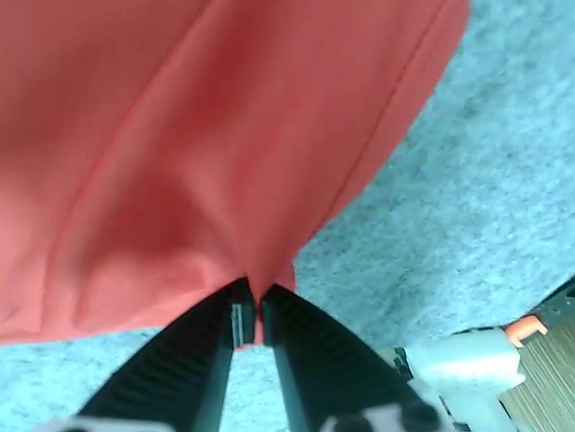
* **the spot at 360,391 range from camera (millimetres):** 86
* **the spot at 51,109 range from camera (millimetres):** 90
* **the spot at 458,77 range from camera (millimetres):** 114
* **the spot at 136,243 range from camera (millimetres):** 120
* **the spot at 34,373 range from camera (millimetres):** 153
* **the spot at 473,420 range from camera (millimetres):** 223
